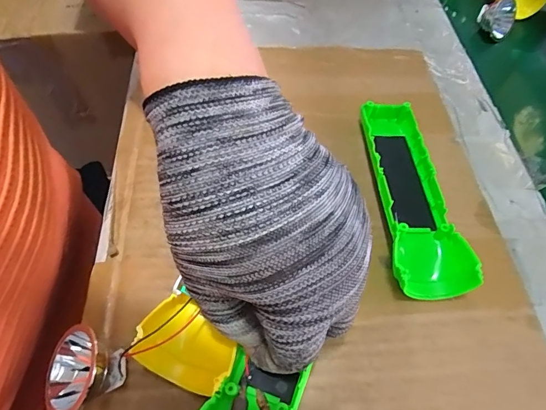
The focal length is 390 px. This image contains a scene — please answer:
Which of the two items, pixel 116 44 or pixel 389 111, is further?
pixel 116 44

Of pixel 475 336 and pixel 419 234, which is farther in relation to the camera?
pixel 419 234

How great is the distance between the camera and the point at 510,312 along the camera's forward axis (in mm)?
249

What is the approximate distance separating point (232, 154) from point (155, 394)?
0.150 meters

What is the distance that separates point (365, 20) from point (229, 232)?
14.53 inches

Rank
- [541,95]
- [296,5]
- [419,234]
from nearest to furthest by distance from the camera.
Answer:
[419,234] < [296,5] < [541,95]

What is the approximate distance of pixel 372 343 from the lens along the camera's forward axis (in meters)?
0.233

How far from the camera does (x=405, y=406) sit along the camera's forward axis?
216 millimetres

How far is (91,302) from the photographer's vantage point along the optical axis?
0.241m

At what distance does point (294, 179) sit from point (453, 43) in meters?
0.349

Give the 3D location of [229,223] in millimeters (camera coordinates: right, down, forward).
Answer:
(-16, 6, 138)

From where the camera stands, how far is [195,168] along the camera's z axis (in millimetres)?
141

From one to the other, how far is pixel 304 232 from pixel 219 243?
0.031 meters

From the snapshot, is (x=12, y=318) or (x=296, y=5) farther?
(x=296, y=5)

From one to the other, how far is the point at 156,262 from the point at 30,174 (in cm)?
9.0

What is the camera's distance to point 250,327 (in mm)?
186

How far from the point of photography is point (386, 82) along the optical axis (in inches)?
14.31

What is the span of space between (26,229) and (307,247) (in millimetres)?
152

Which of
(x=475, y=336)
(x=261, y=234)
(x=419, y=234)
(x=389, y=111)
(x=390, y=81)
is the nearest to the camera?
(x=261, y=234)

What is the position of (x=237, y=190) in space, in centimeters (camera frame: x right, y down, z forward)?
(-1.3, -0.5, 13.8)

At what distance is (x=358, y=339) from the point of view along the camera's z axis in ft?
0.766

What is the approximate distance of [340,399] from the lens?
216mm

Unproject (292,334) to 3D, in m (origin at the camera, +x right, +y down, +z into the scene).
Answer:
(0.007, 0.051, 0.151)
